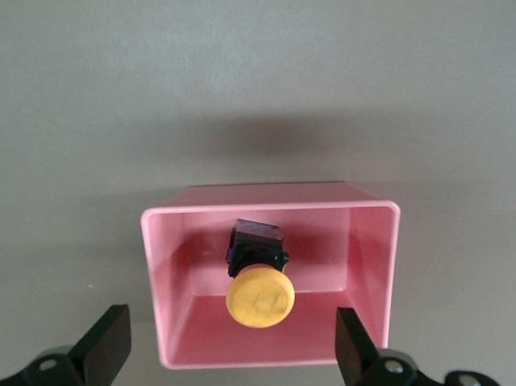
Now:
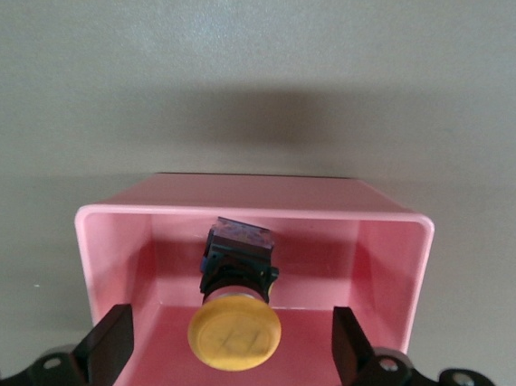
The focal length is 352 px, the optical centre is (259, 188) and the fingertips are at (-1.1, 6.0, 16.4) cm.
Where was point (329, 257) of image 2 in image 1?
[328, 247]
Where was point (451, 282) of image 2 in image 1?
[428, 262]
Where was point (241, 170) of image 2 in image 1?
[254, 180]
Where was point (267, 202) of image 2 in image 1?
[277, 200]
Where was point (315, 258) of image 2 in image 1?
[317, 248]
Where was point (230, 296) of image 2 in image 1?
[256, 268]
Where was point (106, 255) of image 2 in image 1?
[160, 249]
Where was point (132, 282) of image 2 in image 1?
[174, 274]
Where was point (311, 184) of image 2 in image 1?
[309, 187]
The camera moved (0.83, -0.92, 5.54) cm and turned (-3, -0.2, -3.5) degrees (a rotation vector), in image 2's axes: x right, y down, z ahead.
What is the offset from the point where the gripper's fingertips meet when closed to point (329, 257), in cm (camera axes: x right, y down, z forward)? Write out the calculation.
In image 1: (328, 247)
Lens distortion: small
Corrected for the turn = (328, 247) rotated by (3, 0.2, 3.5) degrees = (326, 232)
Shift in y = 232 - 257 = -25 px
Pixels from centre = 232 - 188 = 44 px
Depth = (focal length × move down - pixels from centre × move ahead) / shift = (352 × (-0.92) - 44 × 5.54) / (-25) = (-323.84 - 243.76) / (-25) = -567.6 / (-25) = 22.7 cm
Right of the camera = (x - centre x) × depth / focal length = (329 - 259) × 22.7 / 352 = 4.5 cm
Down from the camera = (y - centre y) × depth / focal length = (257 - 188) × 22.7 / 352 = 4.4 cm
Offset = (right, down, depth) - fingertips = (4.5, 4.4, 22.7) - (-1.1, 6.0, 16.4) = (5.6, -1.6, 6.3) cm
Between the fingers? no
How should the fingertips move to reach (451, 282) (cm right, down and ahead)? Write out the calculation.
In image 1: (428, 262)
Lens distortion: small
Corrected for the turn = (428, 262) rotated by (3, 0.2, 3.5) degrees = (424, 253)
Shift in y = 253 - 282 = -29 px
Pixels from centre = 253 - 188 = 65 px
Depth = (focal length × move down - pixels from centre × move ahead) / shift = (352 × (-0.92) - 65 × 5.54) / (-29) = (-323.84 - 360.1) / (-29) = -683.94 / (-29) = 23.6 cm
Right of the camera ≈ 13.0 cm
Down from the camera ≈ 6.4 cm
Offset = (right, down, depth) - fingertips = (13.0, 6.4, 23.6) - (-1.1, 6.0, 16.4) = (14.1, 0.4, 7.2) cm
Between the fingers? no
